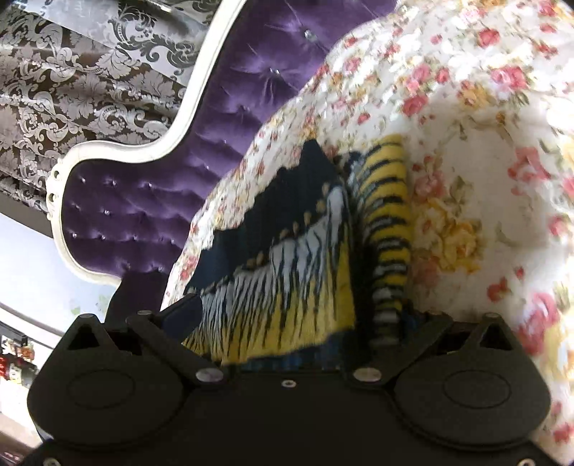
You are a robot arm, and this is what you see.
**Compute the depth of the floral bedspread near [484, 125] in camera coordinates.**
Looks like 107 mm.

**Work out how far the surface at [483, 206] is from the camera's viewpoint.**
Estimated at 101 mm.

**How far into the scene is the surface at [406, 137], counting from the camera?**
I'd say 156 mm.

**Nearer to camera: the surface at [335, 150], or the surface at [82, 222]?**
It looks like the surface at [335, 150] is nearer.

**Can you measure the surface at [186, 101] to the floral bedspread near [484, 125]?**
It's about 510 mm.

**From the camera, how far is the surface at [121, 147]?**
Close to 565 mm.

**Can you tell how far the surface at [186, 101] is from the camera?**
I'd estimate 455 mm.

